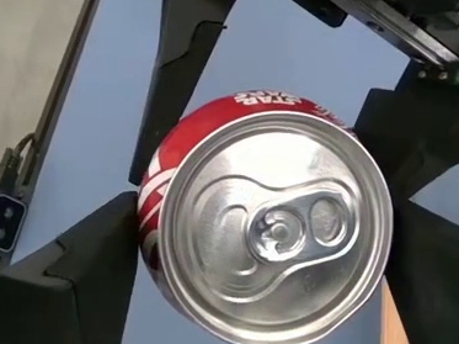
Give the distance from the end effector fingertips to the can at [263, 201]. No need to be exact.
Estimated at 22 mm.

